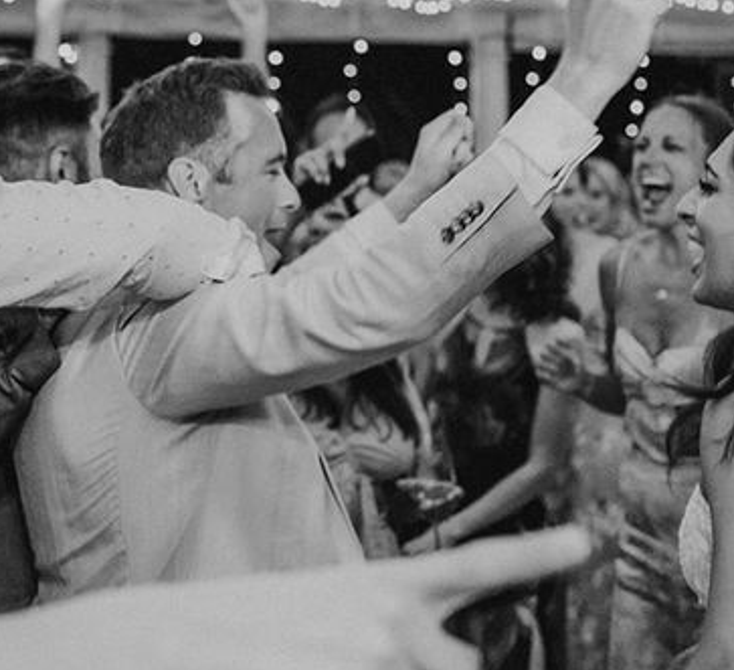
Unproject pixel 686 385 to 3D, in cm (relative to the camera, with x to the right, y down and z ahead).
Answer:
(54, 8, 339)

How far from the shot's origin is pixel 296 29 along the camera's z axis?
11.6 meters

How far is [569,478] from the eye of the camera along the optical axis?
169 inches

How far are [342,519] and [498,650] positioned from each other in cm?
198

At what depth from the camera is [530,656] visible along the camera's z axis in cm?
475

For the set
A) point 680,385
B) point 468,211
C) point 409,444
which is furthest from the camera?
point 409,444

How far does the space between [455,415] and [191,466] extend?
3.23 meters

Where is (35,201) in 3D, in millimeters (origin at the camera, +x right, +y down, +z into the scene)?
(-307, -123, 1872)

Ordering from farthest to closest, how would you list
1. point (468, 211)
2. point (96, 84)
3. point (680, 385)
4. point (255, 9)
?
point (96, 84) > point (255, 9) > point (680, 385) > point (468, 211)

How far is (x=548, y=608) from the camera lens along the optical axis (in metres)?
4.74

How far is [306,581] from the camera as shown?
74cm

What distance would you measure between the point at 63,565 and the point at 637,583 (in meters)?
1.54

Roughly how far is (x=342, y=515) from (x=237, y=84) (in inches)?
23.2

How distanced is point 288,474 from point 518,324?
2817 mm

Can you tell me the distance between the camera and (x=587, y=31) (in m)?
1.89

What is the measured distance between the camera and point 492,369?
512 centimetres

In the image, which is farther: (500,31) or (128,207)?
(500,31)

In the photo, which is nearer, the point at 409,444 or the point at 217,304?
the point at 217,304

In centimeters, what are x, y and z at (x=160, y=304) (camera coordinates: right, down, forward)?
(-21, -3, 203)

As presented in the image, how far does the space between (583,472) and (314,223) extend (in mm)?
923

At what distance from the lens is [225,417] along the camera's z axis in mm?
2114

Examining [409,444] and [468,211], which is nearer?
[468,211]

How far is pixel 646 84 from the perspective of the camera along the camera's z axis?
40.3ft
